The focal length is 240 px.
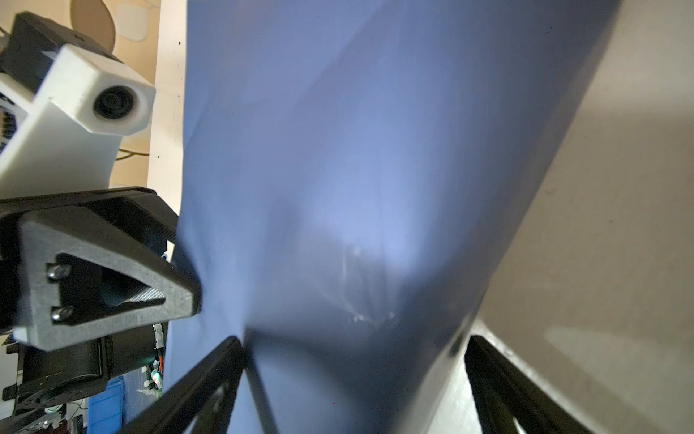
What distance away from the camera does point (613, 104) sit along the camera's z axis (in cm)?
8.2

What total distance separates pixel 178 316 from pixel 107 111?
107mm

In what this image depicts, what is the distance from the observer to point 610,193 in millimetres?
83

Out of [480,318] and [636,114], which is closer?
[636,114]

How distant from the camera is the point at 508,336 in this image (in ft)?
0.336

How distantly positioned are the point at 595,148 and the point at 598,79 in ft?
0.073

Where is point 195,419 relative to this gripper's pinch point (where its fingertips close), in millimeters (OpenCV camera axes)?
(-38, -3, -35)

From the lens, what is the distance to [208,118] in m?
0.088

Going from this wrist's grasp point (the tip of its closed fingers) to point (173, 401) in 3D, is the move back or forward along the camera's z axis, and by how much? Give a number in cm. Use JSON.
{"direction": "back", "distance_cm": 3.3}

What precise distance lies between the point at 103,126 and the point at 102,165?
0.034m

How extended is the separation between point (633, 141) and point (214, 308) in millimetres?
172

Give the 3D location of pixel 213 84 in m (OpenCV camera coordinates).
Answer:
(-0.050, -0.042, 0.085)

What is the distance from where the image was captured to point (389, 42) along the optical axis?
0.173 ft

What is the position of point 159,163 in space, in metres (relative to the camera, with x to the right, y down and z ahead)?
(-0.374, -0.086, 0.463)

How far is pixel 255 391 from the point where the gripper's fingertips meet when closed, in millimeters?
44

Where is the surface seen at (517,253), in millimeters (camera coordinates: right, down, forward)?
(67, 16, 100)

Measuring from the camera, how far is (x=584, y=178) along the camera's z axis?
87 millimetres

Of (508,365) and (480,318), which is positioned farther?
(480,318)

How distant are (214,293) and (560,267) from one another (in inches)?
5.62

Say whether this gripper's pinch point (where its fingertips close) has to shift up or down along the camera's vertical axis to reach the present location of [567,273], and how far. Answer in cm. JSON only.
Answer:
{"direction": "up", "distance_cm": 2.9}

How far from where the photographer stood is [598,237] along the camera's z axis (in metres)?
0.085

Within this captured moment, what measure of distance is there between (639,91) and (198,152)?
0.514 ft

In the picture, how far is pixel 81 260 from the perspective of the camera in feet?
0.403

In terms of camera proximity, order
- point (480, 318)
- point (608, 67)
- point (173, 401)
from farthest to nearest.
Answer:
point (480, 318) → point (608, 67) → point (173, 401)

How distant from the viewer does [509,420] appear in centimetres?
8.4

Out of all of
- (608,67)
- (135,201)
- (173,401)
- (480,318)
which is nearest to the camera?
(173,401)
